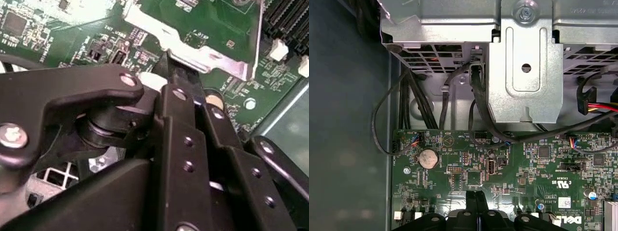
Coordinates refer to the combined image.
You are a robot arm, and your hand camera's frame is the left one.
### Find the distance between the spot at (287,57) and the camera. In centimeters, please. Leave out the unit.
18.6

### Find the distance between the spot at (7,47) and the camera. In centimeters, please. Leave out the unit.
19.5

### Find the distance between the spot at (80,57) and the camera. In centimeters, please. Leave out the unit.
20.0

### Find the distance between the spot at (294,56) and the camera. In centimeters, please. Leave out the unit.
18.4

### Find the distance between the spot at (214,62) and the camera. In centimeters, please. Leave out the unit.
16.2

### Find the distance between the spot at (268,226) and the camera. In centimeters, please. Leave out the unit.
7.8

